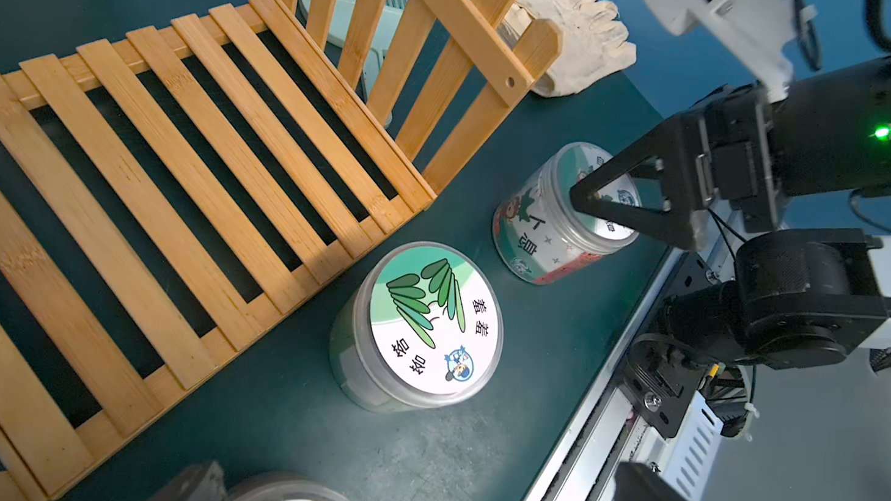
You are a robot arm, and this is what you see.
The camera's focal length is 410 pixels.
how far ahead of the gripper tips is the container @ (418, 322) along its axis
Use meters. Approx. 0.108m
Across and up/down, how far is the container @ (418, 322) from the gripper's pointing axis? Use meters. Right: 0.001m, down: 0.043m
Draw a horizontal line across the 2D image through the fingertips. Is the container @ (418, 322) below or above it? Above
